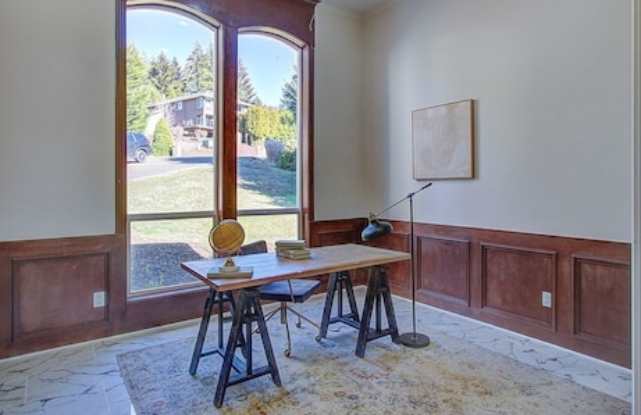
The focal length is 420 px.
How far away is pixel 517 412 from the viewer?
7.49 ft

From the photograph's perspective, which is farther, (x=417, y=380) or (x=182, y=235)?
(x=182, y=235)

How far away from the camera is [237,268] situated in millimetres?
2531

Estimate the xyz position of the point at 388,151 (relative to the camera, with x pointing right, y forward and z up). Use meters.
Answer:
(0.75, 4.54, 0.61)

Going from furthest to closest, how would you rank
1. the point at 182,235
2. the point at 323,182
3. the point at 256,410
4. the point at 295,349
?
the point at 323,182
the point at 182,235
the point at 295,349
the point at 256,410

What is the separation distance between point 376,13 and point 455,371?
3.72m

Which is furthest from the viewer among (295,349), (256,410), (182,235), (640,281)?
(182,235)

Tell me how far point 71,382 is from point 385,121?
3.52 meters

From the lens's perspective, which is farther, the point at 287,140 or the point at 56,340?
the point at 287,140

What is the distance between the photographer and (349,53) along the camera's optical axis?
4710mm

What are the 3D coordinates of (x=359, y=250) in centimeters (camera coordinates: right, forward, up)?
(32, 338, -34)

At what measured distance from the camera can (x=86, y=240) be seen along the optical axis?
3304mm

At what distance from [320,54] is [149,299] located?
2930 mm

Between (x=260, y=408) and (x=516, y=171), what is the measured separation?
250 centimetres

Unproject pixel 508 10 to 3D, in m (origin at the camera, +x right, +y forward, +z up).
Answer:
(1.53, 3.24, 1.61)

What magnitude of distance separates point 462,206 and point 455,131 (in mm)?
682

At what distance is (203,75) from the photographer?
3.85 meters

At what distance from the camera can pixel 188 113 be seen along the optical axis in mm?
3788

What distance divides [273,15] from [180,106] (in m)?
1.34

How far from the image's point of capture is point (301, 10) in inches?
169

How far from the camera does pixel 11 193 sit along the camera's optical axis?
9.86ft

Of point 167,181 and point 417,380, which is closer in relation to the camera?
point 417,380

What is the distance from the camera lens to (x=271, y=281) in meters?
2.52
